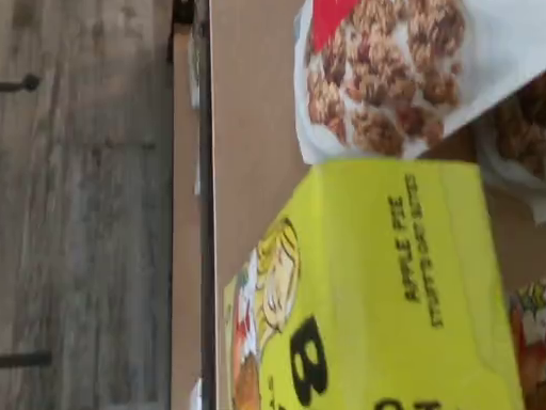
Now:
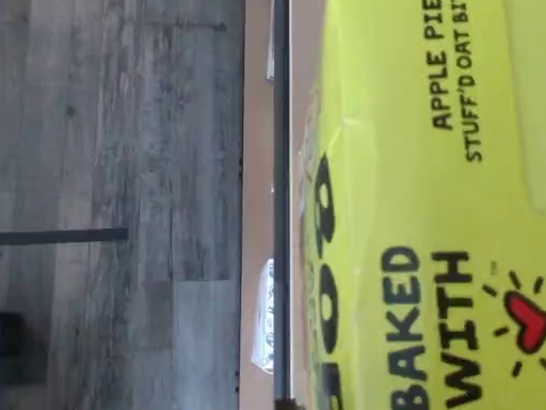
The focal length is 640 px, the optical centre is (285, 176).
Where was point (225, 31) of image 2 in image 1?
[154, 150]
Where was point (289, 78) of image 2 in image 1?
[215, 221]
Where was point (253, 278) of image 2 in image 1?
[183, 399]
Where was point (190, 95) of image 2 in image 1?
[118, 213]
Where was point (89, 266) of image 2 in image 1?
[9, 395]
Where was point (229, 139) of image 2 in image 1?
[158, 255]
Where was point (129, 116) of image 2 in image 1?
[56, 236]
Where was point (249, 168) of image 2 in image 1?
[178, 284]
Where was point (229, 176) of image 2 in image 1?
[158, 293]
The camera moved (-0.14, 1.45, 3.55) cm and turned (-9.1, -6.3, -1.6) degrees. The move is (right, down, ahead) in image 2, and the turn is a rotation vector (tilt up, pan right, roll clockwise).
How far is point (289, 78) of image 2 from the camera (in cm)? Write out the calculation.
Match in image 1: (215, 221)
Lens distortion: small
With the camera's turn undone = (215, 221) rotated by (9.1, 6.3, 1.6) degrees = (286, 118)
Disparity in y = 118 - 78 = 40 px
Pixels from centre = 118 - 176 = -58 px
Depth = (focal length × move down - pixels from centre × move ahead) / disparity = (640 × 1.45 - (-58) × 3.55) / 40 = (928 - (-205.9)) / 40 = 1133.9 / 40 = 28.3 cm
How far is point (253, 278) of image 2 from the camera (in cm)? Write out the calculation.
Match in image 1: (183, 399)
Lens distortion: small
With the camera's turn undone = (183, 399) rotated by (9.1, 6.3, 1.6) degrees = (253, 286)
Disparity in y = 286 - 278 = 8 px, too small to triangulate
Estimated depth ≈ 91.2 cm
